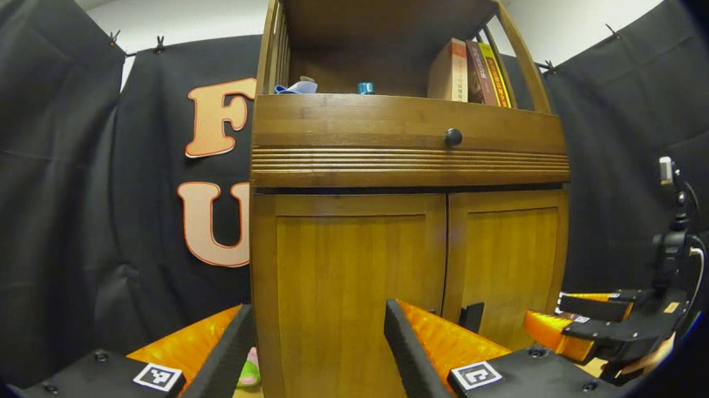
- I'm trying to figure out how much farther back the spot at pixel (x=203, y=85) is than the spot at pixel (x=289, y=276). Any idea in centimeters? Reply in plain English.
- The additional distance from the camera to the spot at pixel (x=203, y=85), beyond the spot at pixel (x=289, y=276), is 49 centimeters.
- please estimate depth for the shoe cabinet at (x=405, y=211)
I need it in centimeters. Reply in plain English.
- The range from the camera to the shoe cabinet at (x=405, y=211) is 39 centimeters.
- Is distance camera to the spot at pixel (x=411, y=293) smaller than 23 centimeters? (yes/no)
- no
- How far back from the lens is the dark handle at (x=472, y=315) in centimeters? Reply in plain English.
- The dark handle at (x=472, y=315) sits 40 centimeters from the camera.
- How far away does the spot at pixel (x=78, y=138) sit from the point where this was shot in centimeters? Reply in plain English.
- The estimated depth of the spot at pixel (x=78, y=138) from the camera is 52 centimeters.
